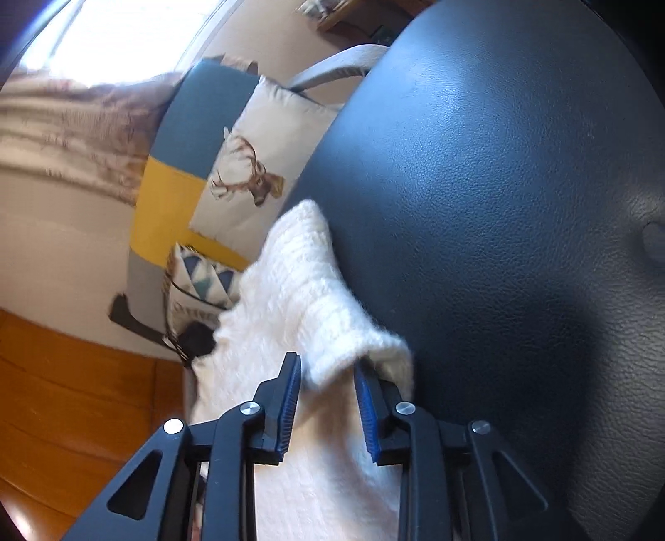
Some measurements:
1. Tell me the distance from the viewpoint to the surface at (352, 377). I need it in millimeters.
The depth of the surface at (352, 377) is 108 millimeters.
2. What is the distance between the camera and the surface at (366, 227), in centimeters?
The estimated depth of the surface at (366, 227) from the camera is 16.2 centimeters.
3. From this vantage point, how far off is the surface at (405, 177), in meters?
Along the camera's viewing axis, the surface at (405, 177) is 0.138 meters out.
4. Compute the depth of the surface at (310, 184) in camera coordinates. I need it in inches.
Relative to the camera, the surface at (310, 184) sits at a depth of 10.2 inches.
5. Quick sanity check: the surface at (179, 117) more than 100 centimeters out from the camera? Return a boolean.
False
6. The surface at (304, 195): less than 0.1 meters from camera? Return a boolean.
False
